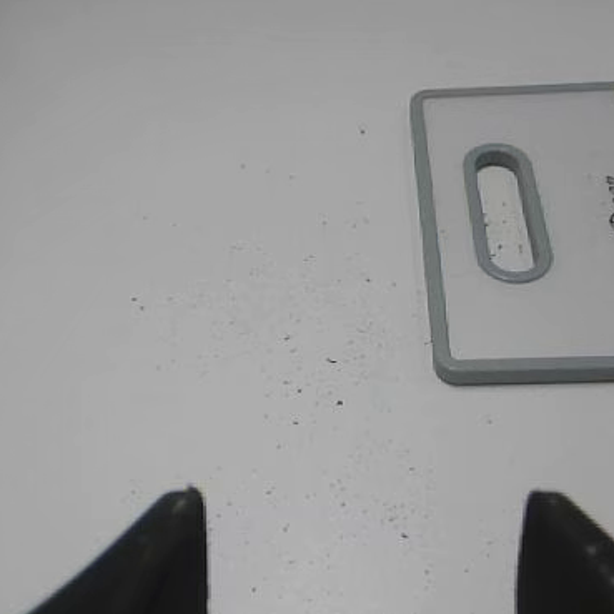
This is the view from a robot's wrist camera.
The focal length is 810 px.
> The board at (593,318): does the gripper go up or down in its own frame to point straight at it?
down
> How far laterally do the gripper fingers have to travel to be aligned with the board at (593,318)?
12.0 centimetres right
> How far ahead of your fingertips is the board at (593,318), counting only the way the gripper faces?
29.3 centimetres
